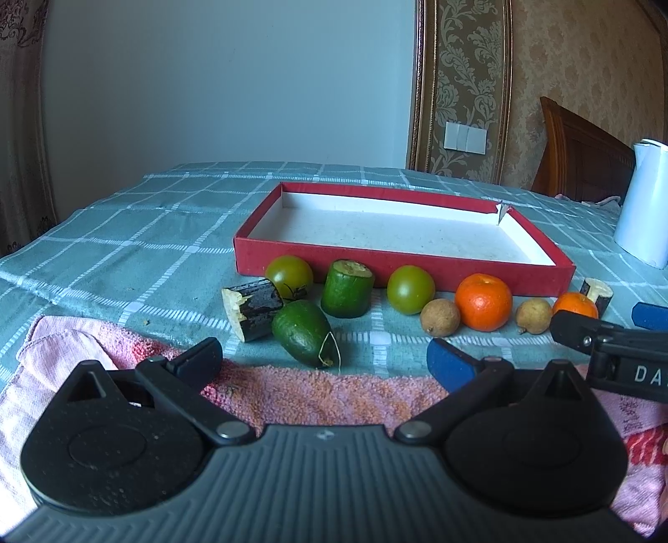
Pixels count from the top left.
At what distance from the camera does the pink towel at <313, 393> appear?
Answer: approx. 13.2 cm
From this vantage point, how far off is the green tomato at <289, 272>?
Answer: approx. 21.0 cm
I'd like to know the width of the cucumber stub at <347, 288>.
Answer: approx. 3.2 cm
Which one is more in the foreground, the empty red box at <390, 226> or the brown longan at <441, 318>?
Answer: the brown longan
